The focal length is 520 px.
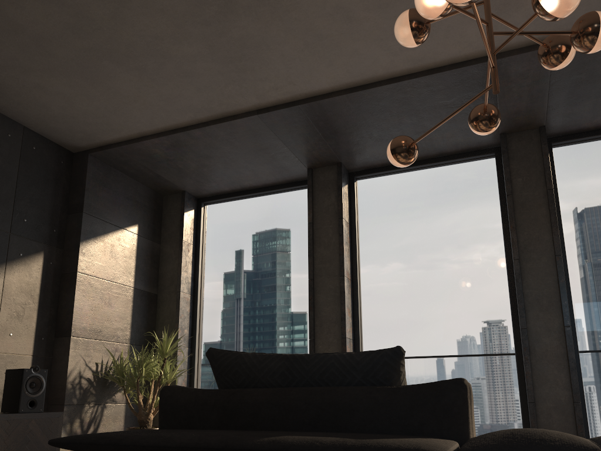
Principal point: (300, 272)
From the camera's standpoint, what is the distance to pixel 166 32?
11.5 feet

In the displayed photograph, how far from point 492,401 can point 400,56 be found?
2996mm

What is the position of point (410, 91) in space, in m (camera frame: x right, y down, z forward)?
(0.87, -1.44, 4.11)

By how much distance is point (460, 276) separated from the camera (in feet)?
16.2

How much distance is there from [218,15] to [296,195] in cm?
263

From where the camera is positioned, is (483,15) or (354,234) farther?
(354,234)

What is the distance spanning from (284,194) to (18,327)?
9.79 ft

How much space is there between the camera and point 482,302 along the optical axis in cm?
481

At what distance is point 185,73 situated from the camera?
394 centimetres

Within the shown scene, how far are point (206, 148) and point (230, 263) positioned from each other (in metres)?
1.43

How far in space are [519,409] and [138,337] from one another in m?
3.81

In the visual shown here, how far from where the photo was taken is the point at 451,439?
1043 millimetres

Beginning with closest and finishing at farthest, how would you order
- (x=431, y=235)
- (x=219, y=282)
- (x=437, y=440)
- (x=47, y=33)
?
1. (x=437, y=440)
2. (x=47, y=33)
3. (x=431, y=235)
4. (x=219, y=282)

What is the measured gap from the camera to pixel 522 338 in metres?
4.34

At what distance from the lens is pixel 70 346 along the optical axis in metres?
4.68

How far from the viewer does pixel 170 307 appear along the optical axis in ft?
19.1

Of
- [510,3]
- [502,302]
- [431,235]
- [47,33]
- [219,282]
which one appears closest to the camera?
[510,3]

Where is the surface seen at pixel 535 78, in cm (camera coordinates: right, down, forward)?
(179, -148, 395)

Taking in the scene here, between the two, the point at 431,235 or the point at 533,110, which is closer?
the point at 533,110

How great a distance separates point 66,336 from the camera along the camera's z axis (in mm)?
4731

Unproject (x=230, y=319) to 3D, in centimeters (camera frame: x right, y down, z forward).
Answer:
(-78, 52, 579)

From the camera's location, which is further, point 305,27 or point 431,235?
point 431,235

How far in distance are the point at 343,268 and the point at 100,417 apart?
2730 mm
